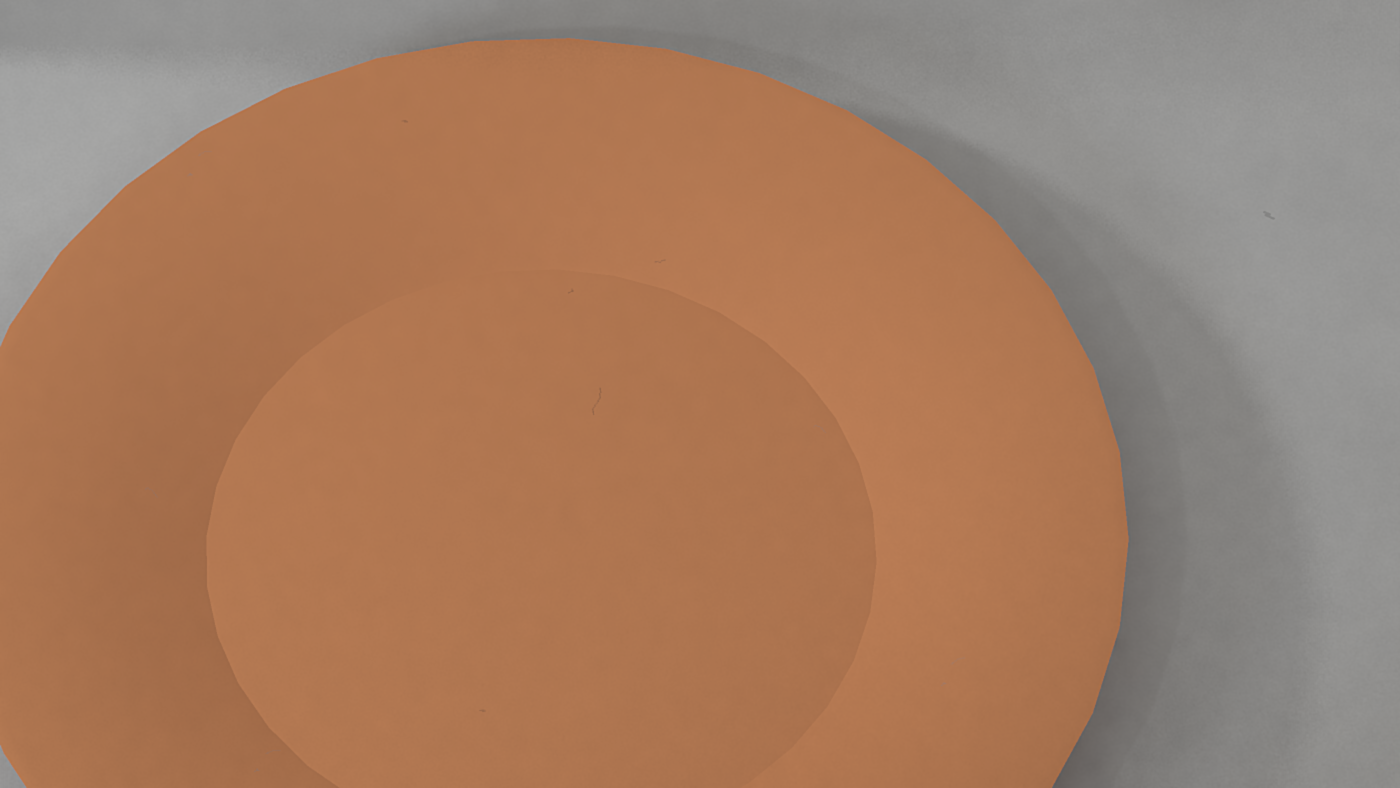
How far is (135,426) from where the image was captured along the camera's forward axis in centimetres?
128.9

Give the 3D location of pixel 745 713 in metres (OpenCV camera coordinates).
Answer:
(0.009, 0.067, 1.261)

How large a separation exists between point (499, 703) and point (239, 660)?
5.5cm

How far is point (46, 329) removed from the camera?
4.246 ft

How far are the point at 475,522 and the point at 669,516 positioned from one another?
0.135 feet

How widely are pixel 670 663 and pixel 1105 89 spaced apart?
0.179m

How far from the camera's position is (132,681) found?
1.255 meters

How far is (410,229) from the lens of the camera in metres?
1.319

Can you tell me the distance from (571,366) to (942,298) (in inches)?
3.20

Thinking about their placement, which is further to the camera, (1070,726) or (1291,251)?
(1291,251)

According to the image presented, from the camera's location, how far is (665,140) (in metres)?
1.327

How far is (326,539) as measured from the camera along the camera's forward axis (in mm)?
1282

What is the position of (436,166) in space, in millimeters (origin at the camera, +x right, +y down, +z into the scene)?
(-58, -50, 1324)

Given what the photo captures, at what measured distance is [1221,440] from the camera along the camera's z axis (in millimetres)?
1303

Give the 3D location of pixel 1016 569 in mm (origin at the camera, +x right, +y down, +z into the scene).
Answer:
(66, 37, 1270)

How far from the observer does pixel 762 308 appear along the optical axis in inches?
51.67

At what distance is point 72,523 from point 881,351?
0.582 ft

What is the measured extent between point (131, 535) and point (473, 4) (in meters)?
0.161

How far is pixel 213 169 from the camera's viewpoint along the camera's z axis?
4.322ft
